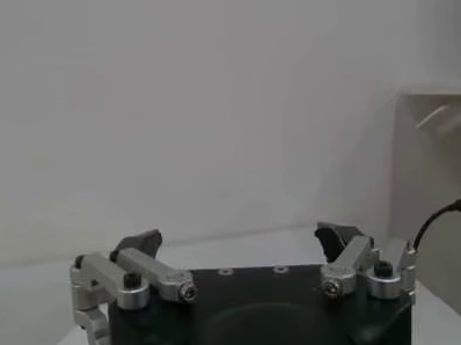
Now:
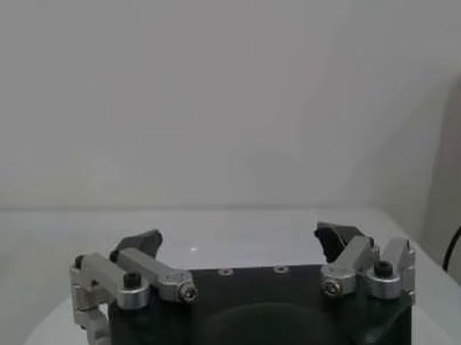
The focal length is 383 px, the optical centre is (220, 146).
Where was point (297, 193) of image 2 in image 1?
[267, 218]
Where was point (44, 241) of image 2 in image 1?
[18, 297]
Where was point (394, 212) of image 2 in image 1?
[360, 224]
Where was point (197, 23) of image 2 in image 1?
[154, 65]
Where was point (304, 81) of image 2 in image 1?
[261, 110]
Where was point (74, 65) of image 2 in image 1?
[36, 115]
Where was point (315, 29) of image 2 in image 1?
[266, 61]
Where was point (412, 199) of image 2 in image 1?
[375, 210]
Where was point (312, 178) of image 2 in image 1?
[279, 201]
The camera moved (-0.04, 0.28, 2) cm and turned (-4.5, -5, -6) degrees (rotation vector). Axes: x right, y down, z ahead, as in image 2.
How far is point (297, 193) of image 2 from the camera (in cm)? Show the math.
Match in image 1: (267, 218)
Lens distortion: small
Without the rotation = (267, 218) rotated by (4.5, 5, 6) degrees = (294, 194)
Shift in x = 294 - 297 = -3 px, too small to triangulate
Depth: about 61.8 cm
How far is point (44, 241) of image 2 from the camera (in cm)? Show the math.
Match in image 1: (18, 297)
Lens distortion: small
Without the rotation = (18, 297) rotated by (4.5, 5, 6) degrees = (51, 239)
Shift in x = 51 - 44 = 7 px, too small to triangulate
Depth: about 51.2 cm
